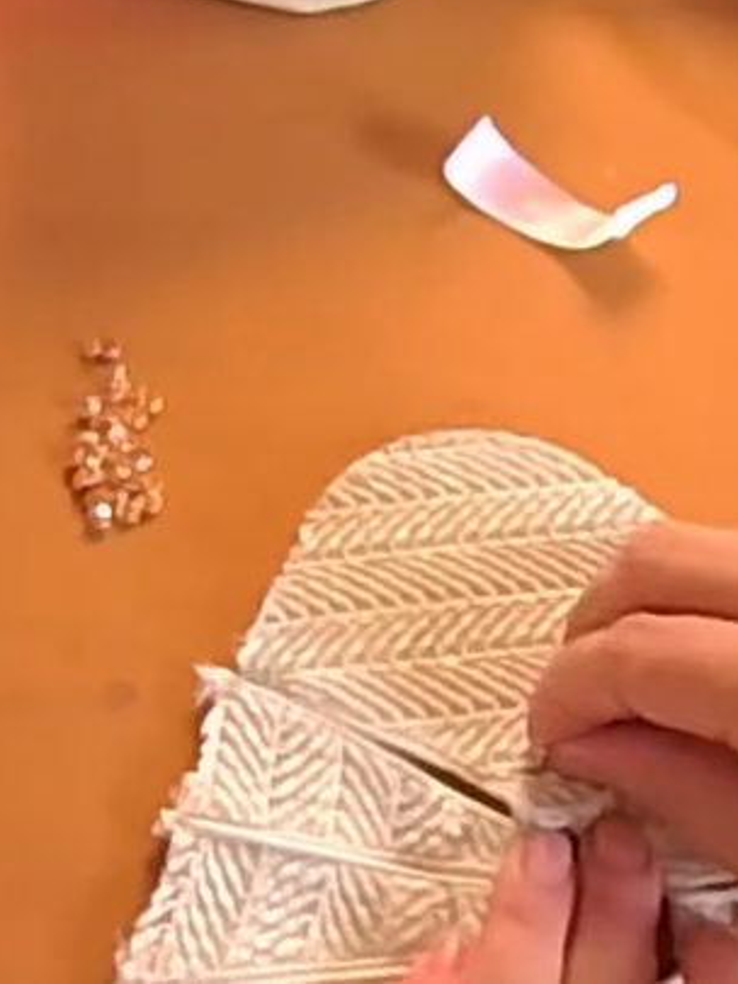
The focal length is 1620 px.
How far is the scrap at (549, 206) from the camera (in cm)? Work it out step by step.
Edge pixels: (449, 153), (644, 223)
Actual size ≈ 5.5 cm
Size in the image = √((644 - 449)² + (223 - 153)²) = 207 px
Distance from the camera = focal length × actual size / size in the image = 1620 × 5.5 / 207 = 43.0 cm
